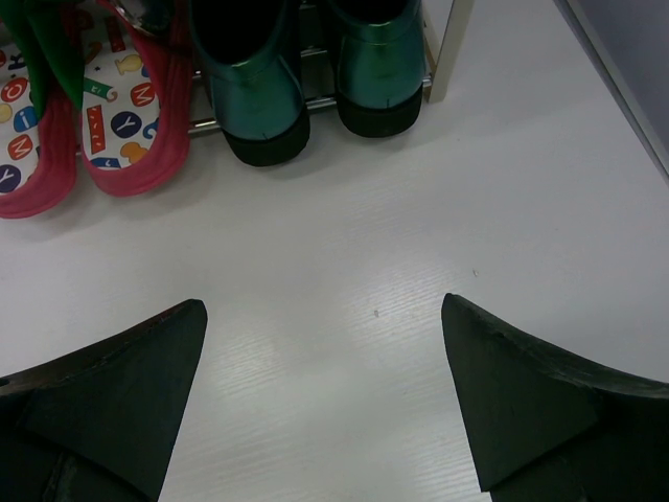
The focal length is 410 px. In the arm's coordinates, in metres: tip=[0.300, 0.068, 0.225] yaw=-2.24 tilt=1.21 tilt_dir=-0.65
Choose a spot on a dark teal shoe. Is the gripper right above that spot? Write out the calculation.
Dark teal shoe: pixel (245, 39)
Where the gripper would land: (348, 357)
Offset right in the picture ≈ -0.059 m
Offset up in the picture ≈ 0.198 m
Picture right, in the arm's axes = (cos(yaw), sin(yaw)) = (cos(-2.24), sin(-2.24)) = (-0.620, -0.784)
Picture up, in the arm's axes = (-sin(yaw), cos(yaw)) = (0.784, -0.620)
Move = offset right * picture right + offset up * picture up = -0.059 * (-0.620, -0.784) + 0.198 * (0.784, -0.620) = (0.192, -0.077) m
Goal = tip + move = (0.300, 0.068) + (0.192, -0.077) = (0.492, -0.009) m
Length of the move = sqrt(0.192^2 + (-0.077)^2) = 0.207 m
Lined up (within 0.02 m)? 0.207 >= 0.02, so no
